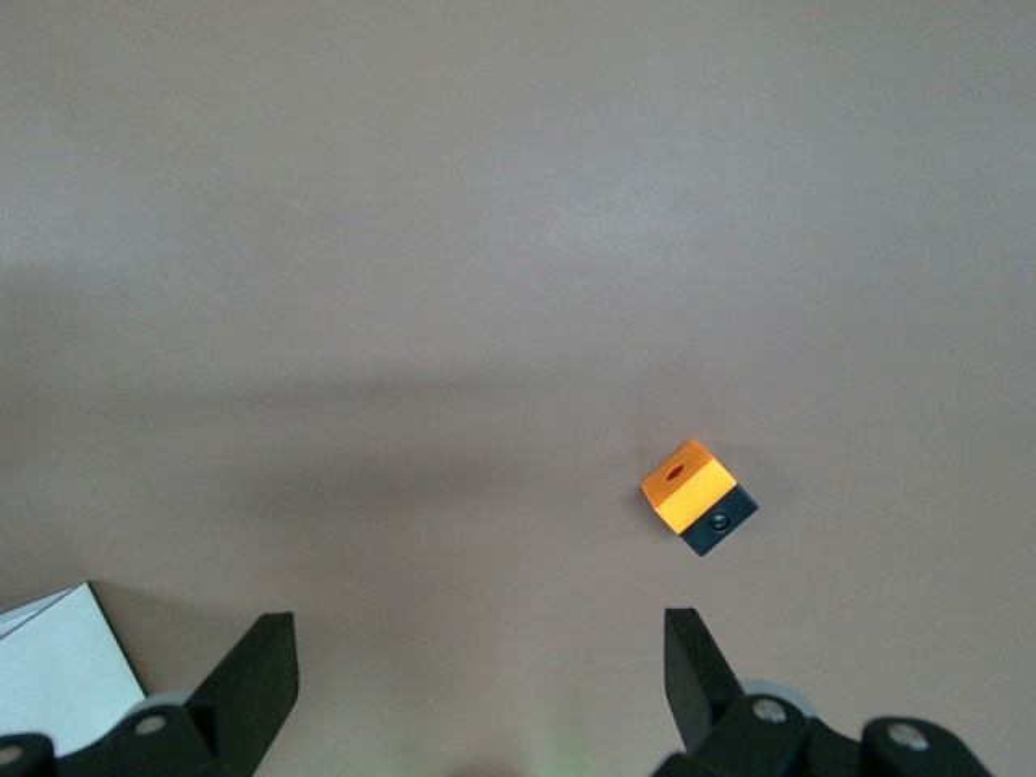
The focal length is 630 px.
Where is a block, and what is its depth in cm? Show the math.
Position in the image: (692, 492)
Edges: (665, 461), (729, 533)
Span in the image = sqrt((729 - 665)^2 + (533 - 461)^2) = 96 px
Actual span ≈ 9.1 cm
Distance from the camera = focal length * actual span / span in the image = 630 * 9.1 / 96 = 59.7 cm
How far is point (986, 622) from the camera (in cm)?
65.5
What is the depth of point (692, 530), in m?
0.56
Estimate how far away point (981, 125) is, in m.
0.57
